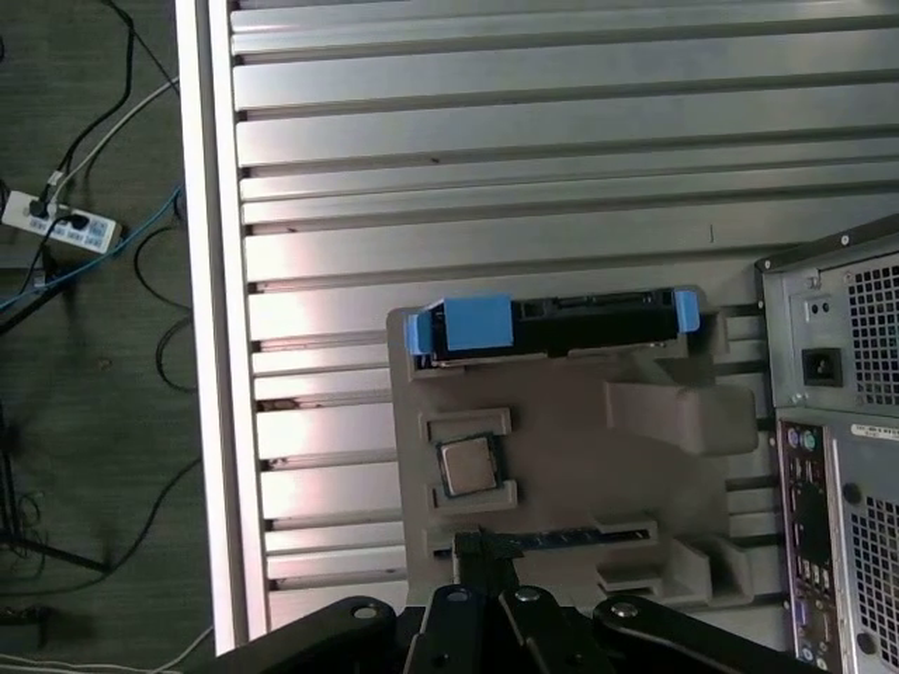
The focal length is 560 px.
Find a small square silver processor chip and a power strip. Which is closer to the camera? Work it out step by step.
Small square silver processor chip: pixel (467, 459), depth ≈ 35.5 cm
Power strip: pixel (94, 238), depth ≈ 119.2 cm
Comparison: 35.5 < 119.2
Closer: small square silver processor chip
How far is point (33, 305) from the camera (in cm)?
115.5
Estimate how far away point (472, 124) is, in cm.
38.7
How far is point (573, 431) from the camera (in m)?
0.371
